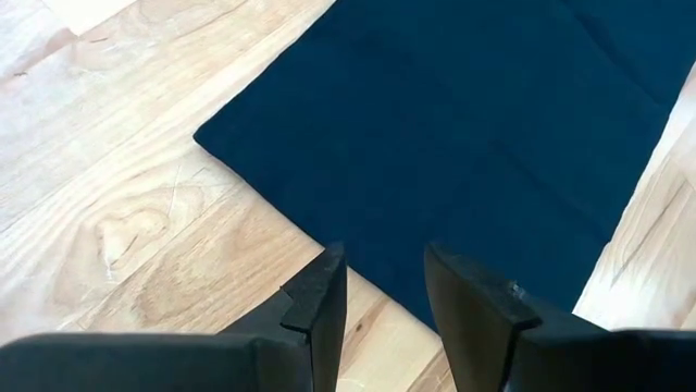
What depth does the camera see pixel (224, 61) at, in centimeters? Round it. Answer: Estimated at 17 centimeters.
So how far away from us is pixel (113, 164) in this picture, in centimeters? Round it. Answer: 16 centimeters, roughly.
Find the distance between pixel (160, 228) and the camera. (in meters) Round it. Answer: I'd estimate 0.16 meters.
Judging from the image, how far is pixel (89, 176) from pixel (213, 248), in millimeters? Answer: roughly 61 millimeters
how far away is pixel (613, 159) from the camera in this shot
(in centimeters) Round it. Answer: 25 centimeters, roughly.
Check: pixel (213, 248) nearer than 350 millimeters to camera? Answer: Yes
